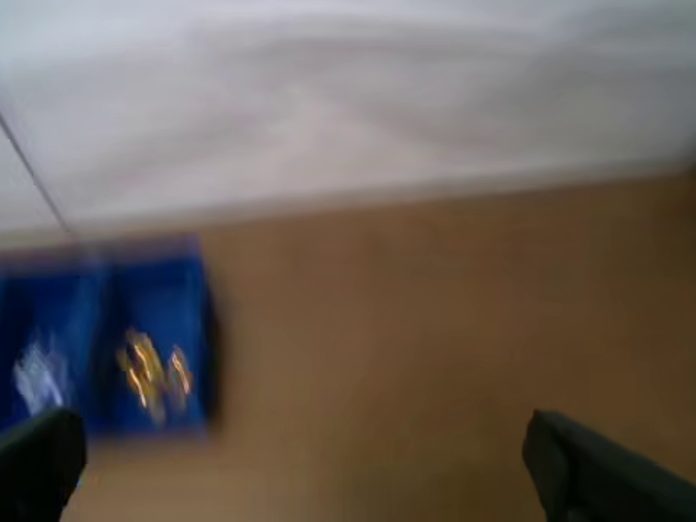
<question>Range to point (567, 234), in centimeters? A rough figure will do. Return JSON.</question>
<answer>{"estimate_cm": 60}</answer>
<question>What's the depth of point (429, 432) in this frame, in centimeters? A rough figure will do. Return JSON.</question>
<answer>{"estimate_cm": 43}</answer>
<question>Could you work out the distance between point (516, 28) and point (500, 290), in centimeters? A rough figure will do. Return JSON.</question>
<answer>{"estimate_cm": 27}</answer>
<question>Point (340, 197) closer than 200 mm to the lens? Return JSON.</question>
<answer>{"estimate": false}</answer>
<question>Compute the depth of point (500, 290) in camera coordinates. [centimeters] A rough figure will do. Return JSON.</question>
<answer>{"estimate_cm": 54}</answer>
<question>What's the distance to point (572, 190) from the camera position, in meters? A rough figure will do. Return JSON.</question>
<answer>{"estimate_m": 0.65}</answer>
